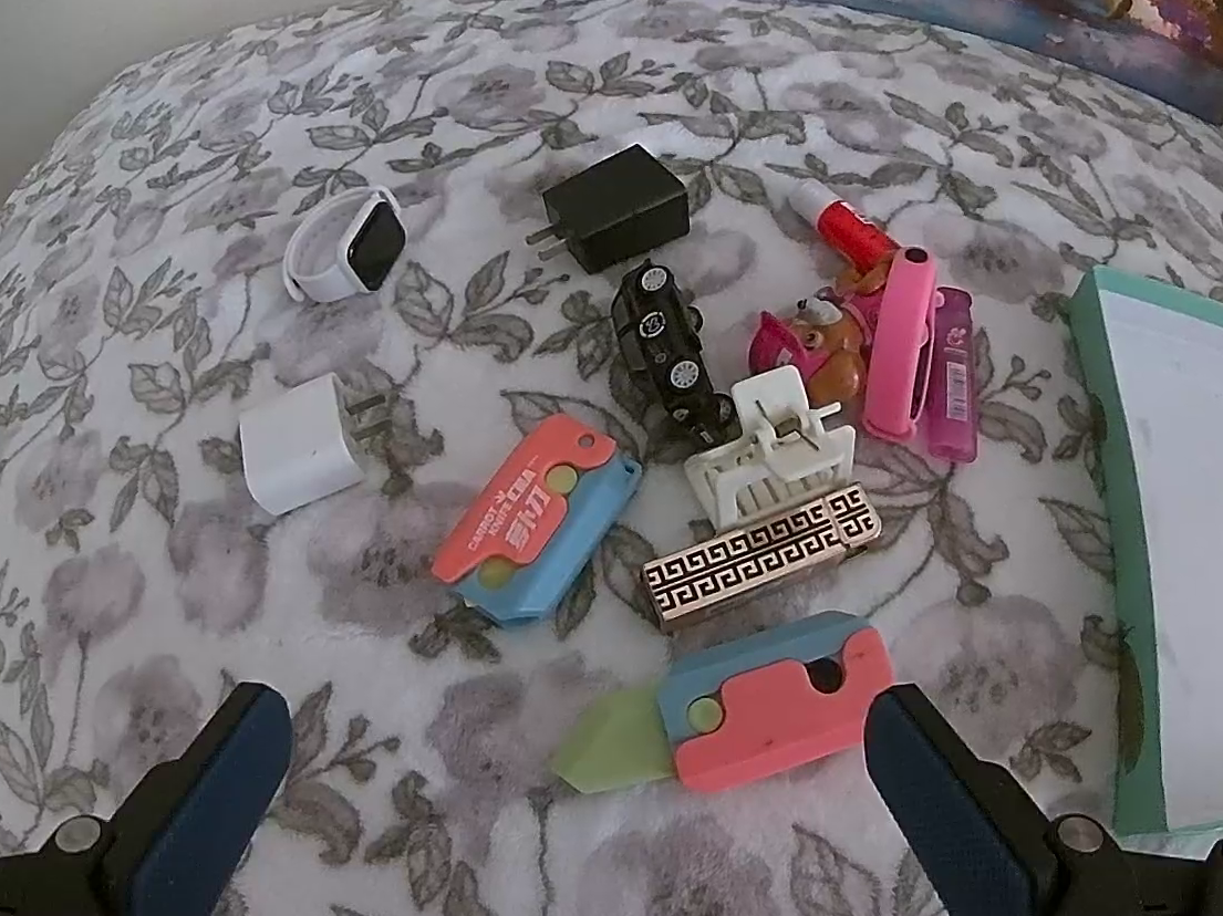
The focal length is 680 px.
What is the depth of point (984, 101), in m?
0.317
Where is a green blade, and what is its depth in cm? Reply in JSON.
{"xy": [620, 743], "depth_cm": 18.9}
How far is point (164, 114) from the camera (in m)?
0.437
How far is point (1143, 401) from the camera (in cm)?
22.1
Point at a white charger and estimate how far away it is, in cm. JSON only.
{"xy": [300, 445], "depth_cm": 23.4}
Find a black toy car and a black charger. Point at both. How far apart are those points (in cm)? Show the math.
Black toy car: pixel (670, 351), depth ≈ 22.4 cm
Black charger: pixel (615, 207), depth ≈ 26.5 cm
Difference across the image ≈ 7.3 cm
Depth difference = 26.5 - 22.4 = 4.1 cm
Distance = √(difference across the image² + depth difference²) = √(7.3² + 4.1²) = 8.4 cm
